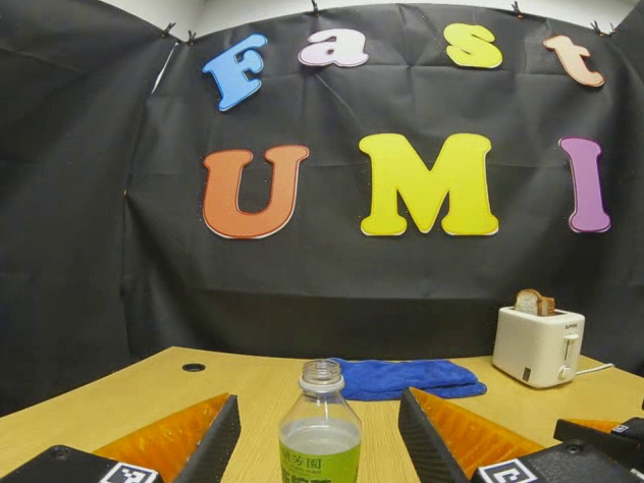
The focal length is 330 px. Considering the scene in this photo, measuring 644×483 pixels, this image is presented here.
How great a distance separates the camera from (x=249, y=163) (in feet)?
2.705

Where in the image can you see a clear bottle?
[320, 462]

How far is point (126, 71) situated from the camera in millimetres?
838

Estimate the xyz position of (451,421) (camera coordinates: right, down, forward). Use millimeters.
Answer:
(54, 83, 108)

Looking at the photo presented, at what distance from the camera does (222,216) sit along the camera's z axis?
0.808m

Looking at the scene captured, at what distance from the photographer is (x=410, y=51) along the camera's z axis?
816mm

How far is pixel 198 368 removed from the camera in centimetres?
59.4

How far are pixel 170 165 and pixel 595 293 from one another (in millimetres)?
1246

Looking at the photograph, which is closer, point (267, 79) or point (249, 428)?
point (249, 428)

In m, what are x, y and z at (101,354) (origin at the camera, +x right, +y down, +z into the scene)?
(-0.613, 0.341, 0.699)

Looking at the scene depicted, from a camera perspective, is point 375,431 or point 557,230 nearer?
point 375,431

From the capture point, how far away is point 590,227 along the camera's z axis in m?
0.644

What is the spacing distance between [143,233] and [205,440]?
0.892 m

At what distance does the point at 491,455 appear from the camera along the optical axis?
0.249 feet

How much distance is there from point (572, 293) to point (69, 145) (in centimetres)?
143.7

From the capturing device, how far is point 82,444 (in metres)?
0.235

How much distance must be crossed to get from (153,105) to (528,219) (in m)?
1.199

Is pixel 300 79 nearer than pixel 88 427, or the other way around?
pixel 88 427
